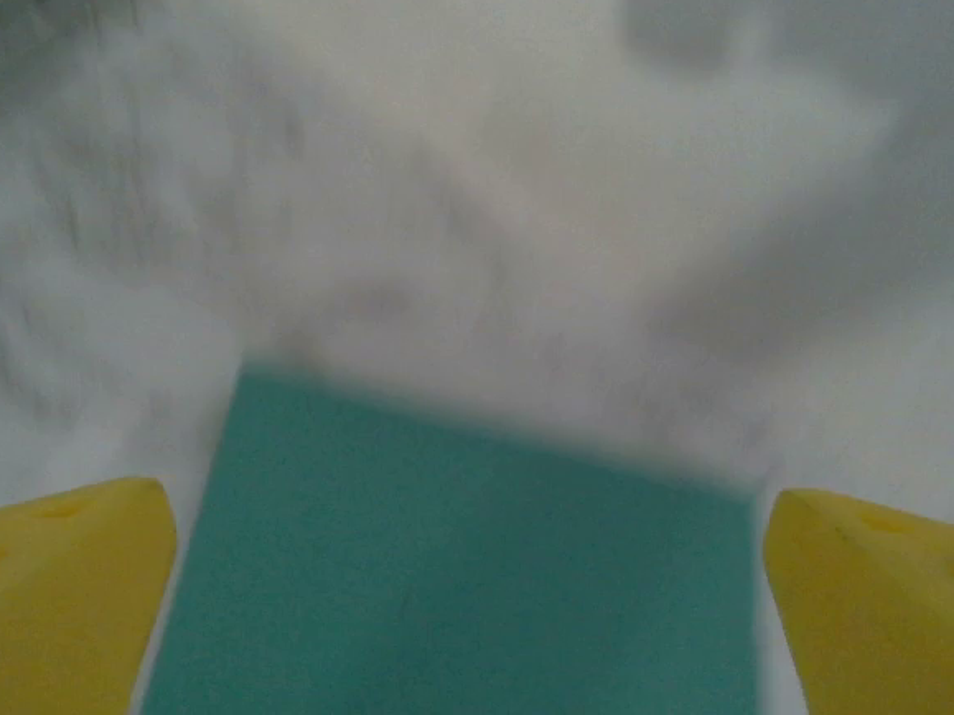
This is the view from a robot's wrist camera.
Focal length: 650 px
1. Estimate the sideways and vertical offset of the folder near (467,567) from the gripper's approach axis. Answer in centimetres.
0.2 cm left and 18.8 cm down
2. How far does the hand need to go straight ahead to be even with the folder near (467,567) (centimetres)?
14.4 cm
